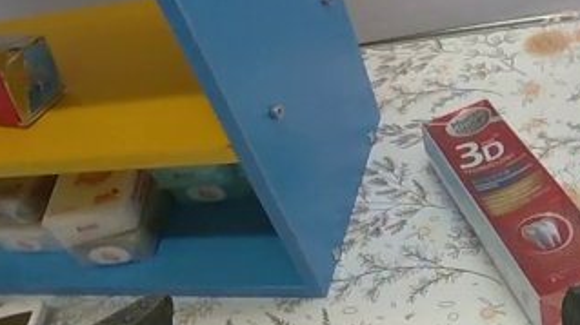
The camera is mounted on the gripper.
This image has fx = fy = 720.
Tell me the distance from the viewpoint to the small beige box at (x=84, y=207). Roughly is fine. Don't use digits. Fifty-three centimetres.
